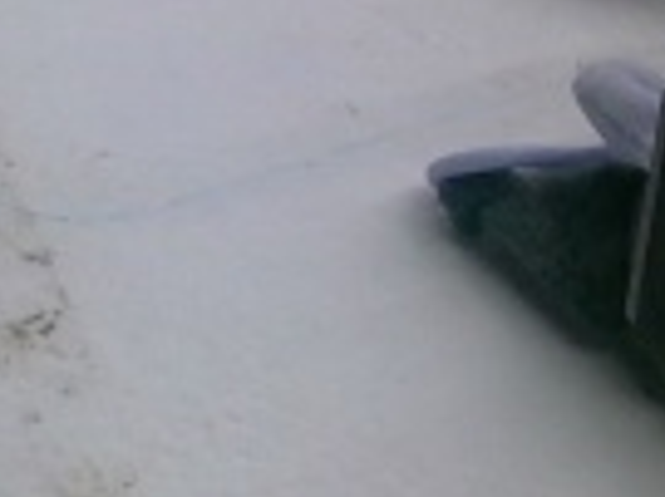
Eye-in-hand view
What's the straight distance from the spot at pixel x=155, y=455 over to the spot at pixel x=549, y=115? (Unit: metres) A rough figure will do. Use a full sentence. The straight-line distance between the spot at pixel x=155, y=455 and the spot at pixel x=549, y=115 is 0.13 m.
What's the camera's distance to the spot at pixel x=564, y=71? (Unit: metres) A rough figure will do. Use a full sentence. The range from the camera to the spot at pixel x=564, y=71 is 0.27 m.
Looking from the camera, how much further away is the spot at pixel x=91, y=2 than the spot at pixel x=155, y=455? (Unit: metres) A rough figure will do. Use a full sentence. Measured from the camera, the spot at pixel x=91, y=2 sits behind the spot at pixel x=155, y=455 by 0.09 m.
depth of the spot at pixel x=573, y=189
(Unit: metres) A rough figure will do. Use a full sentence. Measured from the camera, the spot at pixel x=573, y=189 is 0.20 m away.
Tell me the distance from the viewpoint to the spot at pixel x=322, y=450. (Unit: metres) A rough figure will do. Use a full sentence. Looking through the camera, the spot at pixel x=322, y=450 is about 0.18 m away.
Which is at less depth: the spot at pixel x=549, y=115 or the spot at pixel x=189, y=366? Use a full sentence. Between the spot at pixel x=549, y=115 and the spot at pixel x=189, y=366, the one that comes first in depth is the spot at pixel x=189, y=366.
